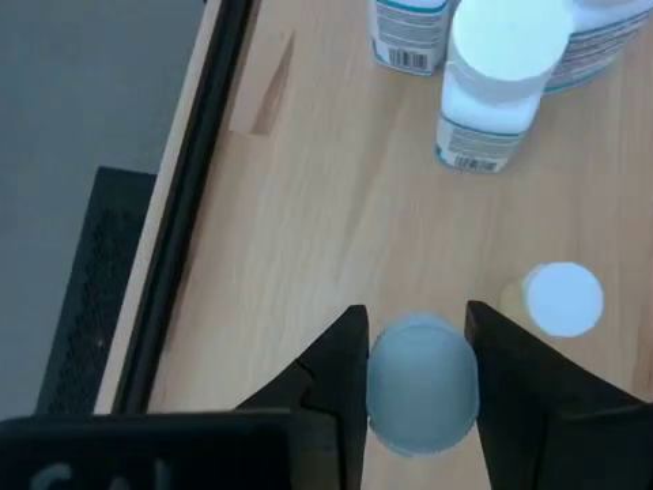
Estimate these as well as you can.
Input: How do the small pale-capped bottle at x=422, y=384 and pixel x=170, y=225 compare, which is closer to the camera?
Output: small pale-capped bottle at x=422, y=384
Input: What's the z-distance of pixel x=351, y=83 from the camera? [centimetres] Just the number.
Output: 24.1
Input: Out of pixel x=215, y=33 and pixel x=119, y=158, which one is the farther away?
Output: pixel x=119, y=158
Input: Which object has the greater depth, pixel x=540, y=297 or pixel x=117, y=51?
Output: pixel x=117, y=51
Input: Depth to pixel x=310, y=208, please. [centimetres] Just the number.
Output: 23.3
